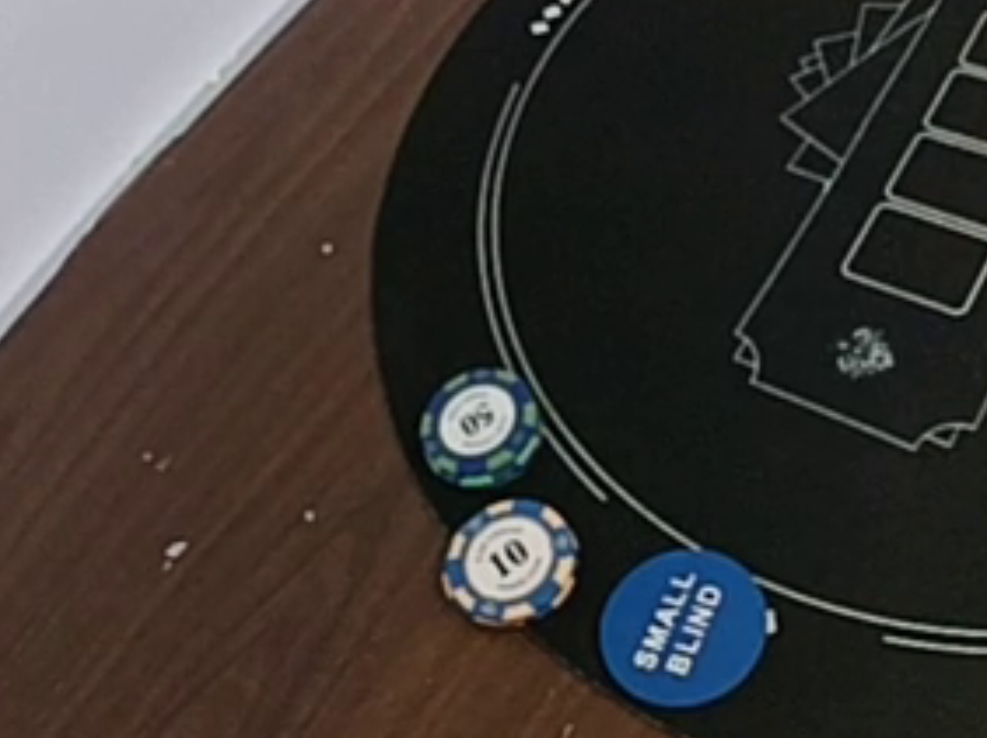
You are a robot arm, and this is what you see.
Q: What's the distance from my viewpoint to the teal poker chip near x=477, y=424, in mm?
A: Approx. 387 millimetres
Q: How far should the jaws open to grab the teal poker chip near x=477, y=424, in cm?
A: Approx. 3.9 centimetres
